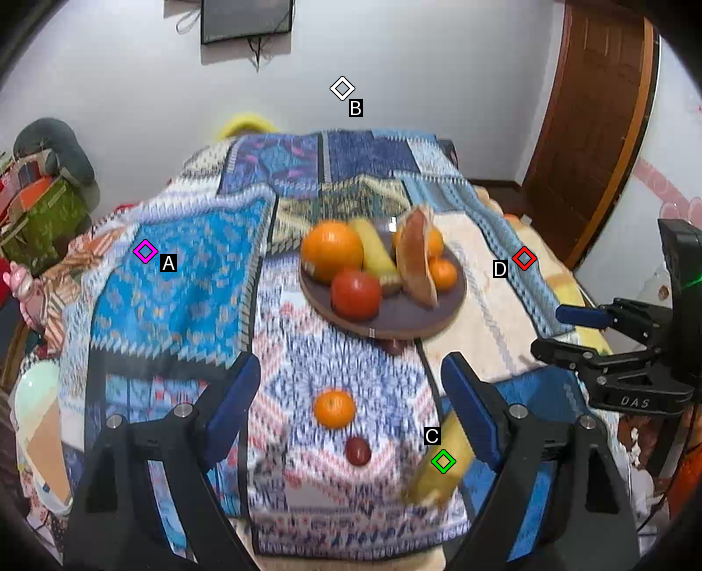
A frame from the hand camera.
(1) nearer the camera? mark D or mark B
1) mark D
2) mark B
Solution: 1
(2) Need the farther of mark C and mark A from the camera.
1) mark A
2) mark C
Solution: 1
